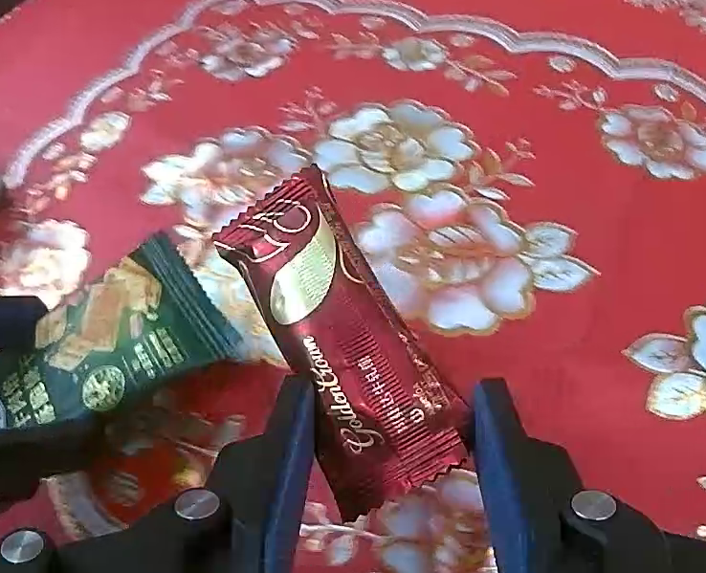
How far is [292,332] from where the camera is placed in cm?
12.9

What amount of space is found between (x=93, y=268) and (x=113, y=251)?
0.011m

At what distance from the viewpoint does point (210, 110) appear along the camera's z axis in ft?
0.853

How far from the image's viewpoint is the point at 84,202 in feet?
0.785

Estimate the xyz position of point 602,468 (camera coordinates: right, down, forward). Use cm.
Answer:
(6.6, 5.0, 14.3)

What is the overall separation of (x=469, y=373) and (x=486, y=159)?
88mm

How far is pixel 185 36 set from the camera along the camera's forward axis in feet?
1.014

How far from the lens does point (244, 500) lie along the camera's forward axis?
85 millimetres

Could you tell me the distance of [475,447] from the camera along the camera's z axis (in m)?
0.110

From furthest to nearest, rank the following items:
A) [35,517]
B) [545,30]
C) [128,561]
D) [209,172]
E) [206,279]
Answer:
[545,30], [209,172], [206,279], [35,517], [128,561]

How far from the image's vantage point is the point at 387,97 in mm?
243

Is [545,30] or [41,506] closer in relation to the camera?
[41,506]

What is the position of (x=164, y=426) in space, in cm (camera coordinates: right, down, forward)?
(-5.9, 4.4, 17.3)

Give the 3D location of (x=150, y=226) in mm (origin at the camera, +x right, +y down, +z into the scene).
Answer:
(-80, -23, 223)

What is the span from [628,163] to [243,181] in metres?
0.149

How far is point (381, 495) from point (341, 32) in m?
0.239

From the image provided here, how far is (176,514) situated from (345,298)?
0.065 m

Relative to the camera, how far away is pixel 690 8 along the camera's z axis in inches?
10.04

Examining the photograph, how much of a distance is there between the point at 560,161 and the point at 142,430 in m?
0.174

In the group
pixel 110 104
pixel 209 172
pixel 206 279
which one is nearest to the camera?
pixel 206 279

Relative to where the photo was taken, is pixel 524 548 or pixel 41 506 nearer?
pixel 524 548

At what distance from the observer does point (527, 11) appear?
0.269 meters

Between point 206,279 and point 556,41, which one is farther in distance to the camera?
point 556,41
